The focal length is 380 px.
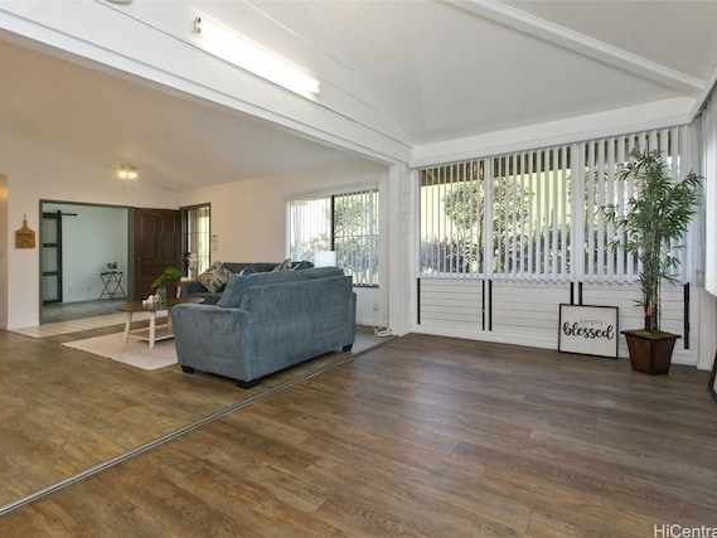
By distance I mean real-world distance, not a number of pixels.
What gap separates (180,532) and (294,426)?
0.97m

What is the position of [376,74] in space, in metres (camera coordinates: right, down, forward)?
(0.19, -2.12, 4.10)

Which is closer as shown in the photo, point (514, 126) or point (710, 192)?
point (710, 192)

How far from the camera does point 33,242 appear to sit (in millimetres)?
5952

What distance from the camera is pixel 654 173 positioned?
337cm

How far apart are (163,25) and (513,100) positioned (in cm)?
333

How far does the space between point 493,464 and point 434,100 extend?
12.1ft

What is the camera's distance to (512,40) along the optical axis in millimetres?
3357

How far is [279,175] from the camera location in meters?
6.79

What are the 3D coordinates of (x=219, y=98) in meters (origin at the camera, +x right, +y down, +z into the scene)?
(-1.01, -1.23, 2.72)

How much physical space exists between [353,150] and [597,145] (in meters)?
2.62

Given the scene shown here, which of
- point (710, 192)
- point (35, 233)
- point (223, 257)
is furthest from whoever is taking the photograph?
point (223, 257)

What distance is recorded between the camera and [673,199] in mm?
3298

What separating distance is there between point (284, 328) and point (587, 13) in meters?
3.52

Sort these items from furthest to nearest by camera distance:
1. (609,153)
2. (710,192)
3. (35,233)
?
(35,233), (609,153), (710,192)

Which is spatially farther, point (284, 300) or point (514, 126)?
point (514, 126)

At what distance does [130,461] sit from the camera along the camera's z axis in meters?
2.04

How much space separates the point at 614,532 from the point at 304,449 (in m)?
1.49

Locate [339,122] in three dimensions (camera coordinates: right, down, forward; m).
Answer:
(-0.20, -1.50, 3.85)

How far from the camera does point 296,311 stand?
3569 millimetres

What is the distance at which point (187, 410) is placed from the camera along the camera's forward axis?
271cm

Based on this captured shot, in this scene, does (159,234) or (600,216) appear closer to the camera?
(600,216)

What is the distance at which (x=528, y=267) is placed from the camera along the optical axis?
4.46 m
